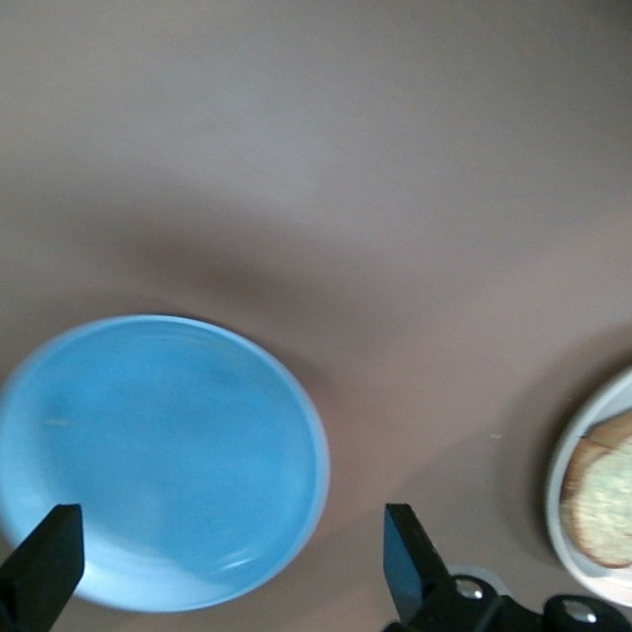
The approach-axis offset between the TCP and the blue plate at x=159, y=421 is 15.6 cm.
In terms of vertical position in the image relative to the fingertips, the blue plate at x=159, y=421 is further up.
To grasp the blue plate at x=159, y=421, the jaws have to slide left.
